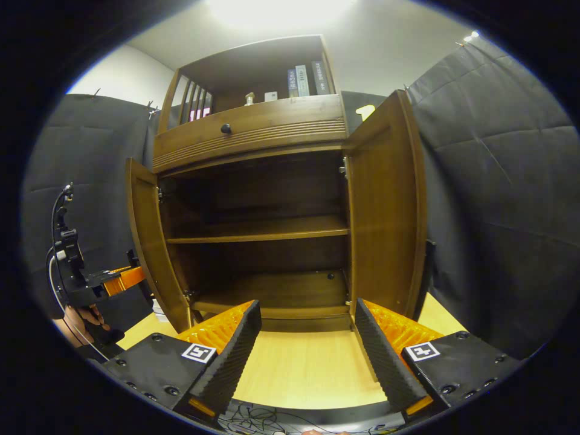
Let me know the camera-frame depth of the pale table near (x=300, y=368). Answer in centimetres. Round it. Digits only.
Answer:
35
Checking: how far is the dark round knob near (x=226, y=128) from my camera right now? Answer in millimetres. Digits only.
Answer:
393
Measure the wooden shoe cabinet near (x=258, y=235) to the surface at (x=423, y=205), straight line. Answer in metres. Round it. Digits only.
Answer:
0.39
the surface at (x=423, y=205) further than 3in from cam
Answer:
yes
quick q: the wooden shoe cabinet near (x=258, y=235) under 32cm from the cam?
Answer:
no
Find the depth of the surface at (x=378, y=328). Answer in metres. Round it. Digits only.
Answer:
0.09
